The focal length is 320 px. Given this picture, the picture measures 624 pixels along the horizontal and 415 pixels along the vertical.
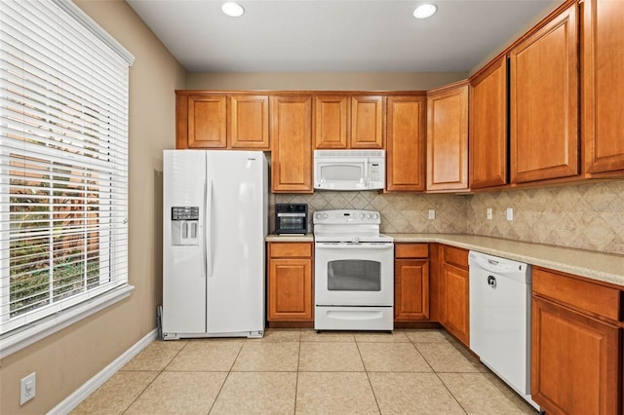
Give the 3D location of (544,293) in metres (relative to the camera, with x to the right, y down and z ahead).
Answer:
(1.24, 0.46, 1.70)

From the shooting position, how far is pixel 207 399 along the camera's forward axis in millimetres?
1949

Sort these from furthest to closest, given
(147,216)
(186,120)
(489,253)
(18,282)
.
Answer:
(186,120), (147,216), (489,253), (18,282)

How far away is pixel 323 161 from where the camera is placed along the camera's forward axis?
3.35 metres

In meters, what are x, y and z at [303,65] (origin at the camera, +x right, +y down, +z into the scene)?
(-0.09, -1.54, 3.45)

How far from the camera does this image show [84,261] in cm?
200

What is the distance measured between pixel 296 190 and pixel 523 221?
82.2 inches

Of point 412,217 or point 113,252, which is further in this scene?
point 412,217

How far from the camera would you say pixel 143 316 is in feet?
8.71

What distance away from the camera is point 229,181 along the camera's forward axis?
2.84 m

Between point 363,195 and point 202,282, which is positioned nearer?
point 202,282

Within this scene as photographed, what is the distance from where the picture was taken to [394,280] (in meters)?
3.05

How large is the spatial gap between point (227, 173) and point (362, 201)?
1581 mm

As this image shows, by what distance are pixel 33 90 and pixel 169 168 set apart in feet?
3.97

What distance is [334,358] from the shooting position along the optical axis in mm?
2508

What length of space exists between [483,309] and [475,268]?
29 centimetres

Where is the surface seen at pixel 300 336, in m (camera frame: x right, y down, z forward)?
(-0.10, 1.19, 2.95)

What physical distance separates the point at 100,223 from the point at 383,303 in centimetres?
240

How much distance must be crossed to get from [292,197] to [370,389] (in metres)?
2.14

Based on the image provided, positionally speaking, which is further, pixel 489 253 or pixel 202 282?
pixel 202 282

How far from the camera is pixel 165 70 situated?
10.0ft

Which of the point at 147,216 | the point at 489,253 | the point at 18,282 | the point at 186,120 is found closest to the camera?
the point at 18,282

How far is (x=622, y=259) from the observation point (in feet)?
5.62
